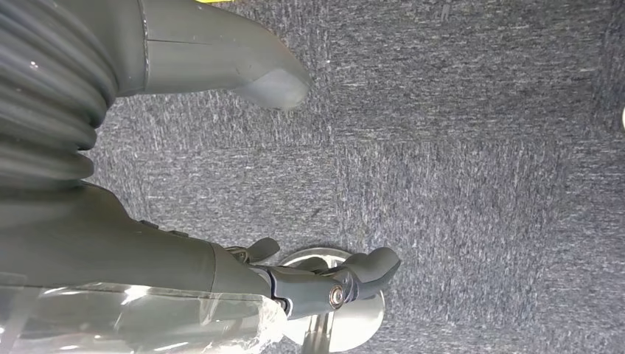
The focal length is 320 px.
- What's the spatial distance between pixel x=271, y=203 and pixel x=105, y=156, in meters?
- Around 0.444 meters.
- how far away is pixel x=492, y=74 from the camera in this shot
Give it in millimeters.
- Depth: 629 millimeters.
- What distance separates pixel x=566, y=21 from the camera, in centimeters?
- Pixel x=566, y=21 sits about 58.3 centimeters away.
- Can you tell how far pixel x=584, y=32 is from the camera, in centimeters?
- Around 58.6 centimeters.
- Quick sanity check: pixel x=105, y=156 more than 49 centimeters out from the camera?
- yes
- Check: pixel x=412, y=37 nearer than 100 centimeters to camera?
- yes
